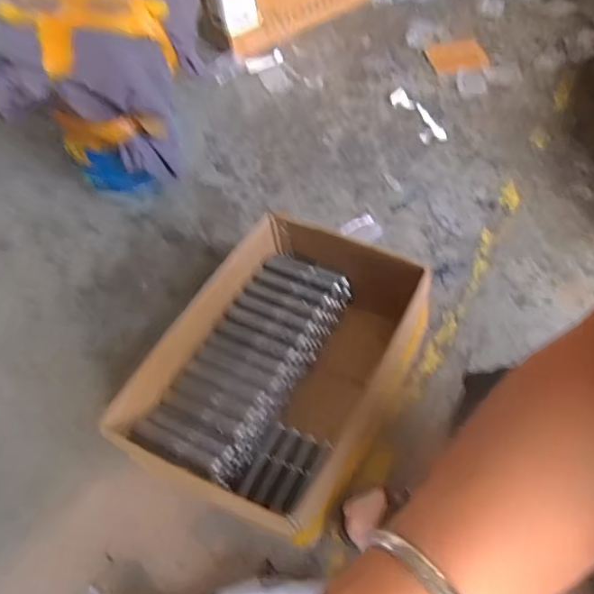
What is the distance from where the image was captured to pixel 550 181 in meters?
1.02

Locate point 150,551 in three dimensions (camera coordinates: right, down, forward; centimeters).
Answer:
(-19.9, 34.9, 69.5)

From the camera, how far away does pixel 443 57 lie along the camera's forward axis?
3.994 ft

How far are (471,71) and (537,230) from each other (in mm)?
500

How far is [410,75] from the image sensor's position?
124.2cm

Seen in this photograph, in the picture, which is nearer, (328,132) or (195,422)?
(195,422)

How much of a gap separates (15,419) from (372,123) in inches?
35.69

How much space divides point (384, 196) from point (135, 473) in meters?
0.67

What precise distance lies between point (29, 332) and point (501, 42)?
1.30 metres

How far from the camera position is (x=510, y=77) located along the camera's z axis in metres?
1.21

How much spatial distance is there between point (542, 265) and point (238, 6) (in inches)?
36.77

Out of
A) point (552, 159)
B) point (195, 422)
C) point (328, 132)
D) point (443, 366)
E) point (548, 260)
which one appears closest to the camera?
point (195, 422)

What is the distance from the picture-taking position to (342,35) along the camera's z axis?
4.338 feet

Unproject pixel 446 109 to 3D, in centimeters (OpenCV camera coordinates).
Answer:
(34.7, -42.9, 117.3)

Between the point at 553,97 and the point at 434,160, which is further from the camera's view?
the point at 553,97

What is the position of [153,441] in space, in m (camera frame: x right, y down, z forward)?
(-0.185, 0.190, 0.676)

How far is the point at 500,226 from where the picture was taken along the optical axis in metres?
0.94

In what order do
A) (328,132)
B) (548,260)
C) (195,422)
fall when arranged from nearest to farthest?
(195,422) → (548,260) → (328,132)

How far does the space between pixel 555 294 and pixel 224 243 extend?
0.62 metres

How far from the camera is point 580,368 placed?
193 mm

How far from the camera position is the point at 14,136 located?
1.21 m

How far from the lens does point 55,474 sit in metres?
0.77

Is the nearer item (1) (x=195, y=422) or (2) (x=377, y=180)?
(1) (x=195, y=422)
